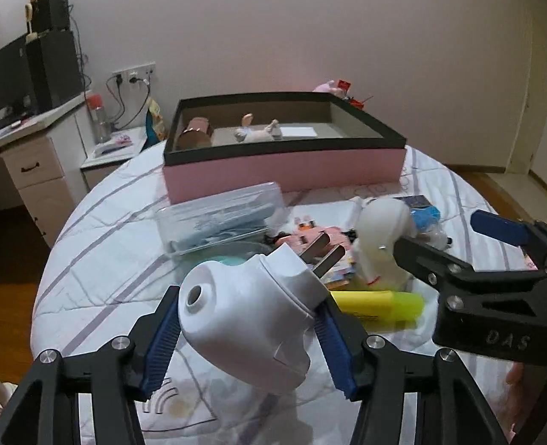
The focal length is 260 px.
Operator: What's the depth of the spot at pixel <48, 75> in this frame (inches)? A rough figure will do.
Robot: Approximately 26 inches.
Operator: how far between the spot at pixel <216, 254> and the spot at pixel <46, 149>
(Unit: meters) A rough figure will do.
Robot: Approximately 1.00 meters.
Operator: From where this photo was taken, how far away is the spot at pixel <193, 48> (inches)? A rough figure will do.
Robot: Approximately 42 inches.
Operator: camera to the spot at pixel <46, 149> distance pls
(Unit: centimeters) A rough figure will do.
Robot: Approximately 69 centimeters.
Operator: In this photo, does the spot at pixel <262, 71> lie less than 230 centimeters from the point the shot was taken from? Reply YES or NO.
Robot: YES.
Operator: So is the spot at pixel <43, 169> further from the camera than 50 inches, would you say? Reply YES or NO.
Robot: NO.
